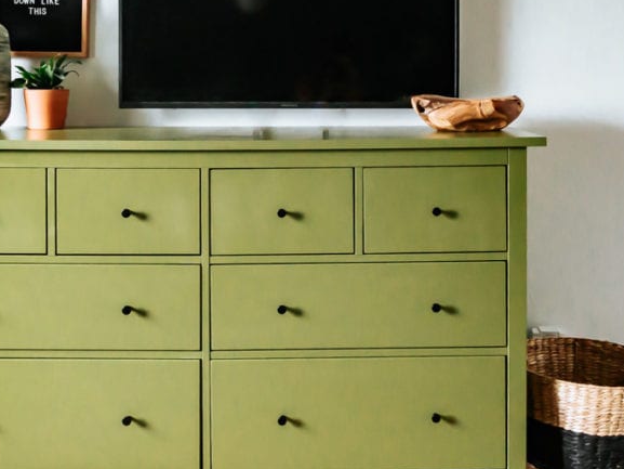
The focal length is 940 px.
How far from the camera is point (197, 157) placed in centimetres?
225

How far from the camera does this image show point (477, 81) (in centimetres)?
277

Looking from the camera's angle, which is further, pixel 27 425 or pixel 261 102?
pixel 261 102

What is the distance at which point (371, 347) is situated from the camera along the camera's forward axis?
7.48ft

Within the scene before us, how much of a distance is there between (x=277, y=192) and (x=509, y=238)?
567 millimetres

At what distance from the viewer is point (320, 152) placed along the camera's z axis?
2233mm

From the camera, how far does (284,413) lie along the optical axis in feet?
7.55

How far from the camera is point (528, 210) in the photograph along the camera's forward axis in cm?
283

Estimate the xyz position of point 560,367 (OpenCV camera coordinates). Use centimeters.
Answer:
(71, 38, 268)

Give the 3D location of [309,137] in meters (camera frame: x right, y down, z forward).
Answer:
(0.00, -0.24, 2.35)

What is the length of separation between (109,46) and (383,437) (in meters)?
1.39

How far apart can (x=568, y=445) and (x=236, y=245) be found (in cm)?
97

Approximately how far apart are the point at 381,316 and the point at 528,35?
104 centimetres

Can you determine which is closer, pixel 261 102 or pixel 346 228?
pixel 346 228

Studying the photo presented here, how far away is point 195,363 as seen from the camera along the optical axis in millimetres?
2296

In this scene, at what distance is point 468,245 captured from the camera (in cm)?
225

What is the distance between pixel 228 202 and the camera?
2259mm

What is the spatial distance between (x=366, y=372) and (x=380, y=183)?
455 mm

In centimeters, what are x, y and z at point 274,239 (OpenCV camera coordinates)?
(-9, 1, 226)

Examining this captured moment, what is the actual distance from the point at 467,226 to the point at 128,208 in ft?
2.66

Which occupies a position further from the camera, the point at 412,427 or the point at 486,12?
the point at 486,12
